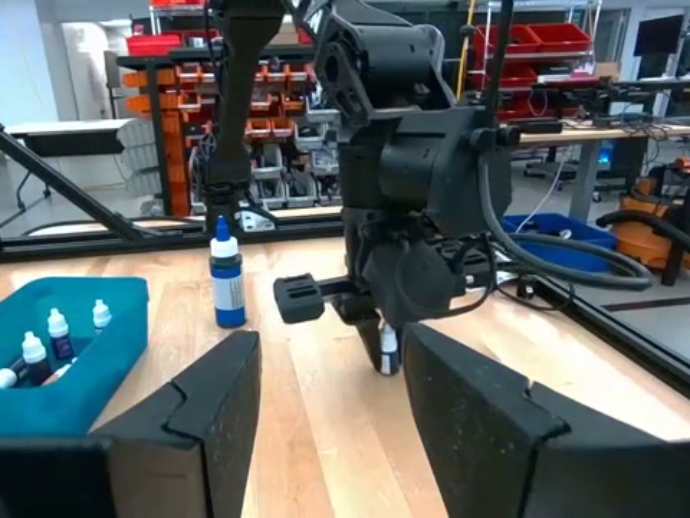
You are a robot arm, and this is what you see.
With pixel columns counted from the left edge, is the white cap at column 35, row 353's column minus the centre column positive or negative?
[A] negative [B] positive

A

The white cap at column 35, row 353 would end up on which side, left or right, if the picture were turned through 360°?
[A] left [B] right

A

